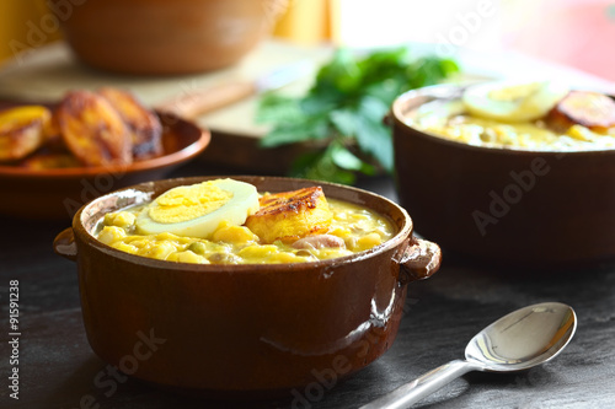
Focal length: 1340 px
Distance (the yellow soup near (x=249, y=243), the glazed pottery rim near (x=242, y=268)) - 2 inches
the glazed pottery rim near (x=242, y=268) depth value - 21 inches
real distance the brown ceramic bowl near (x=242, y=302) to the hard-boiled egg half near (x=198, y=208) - 3 inches
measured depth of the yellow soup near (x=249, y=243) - 23 inches
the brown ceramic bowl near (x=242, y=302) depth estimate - 21 inches
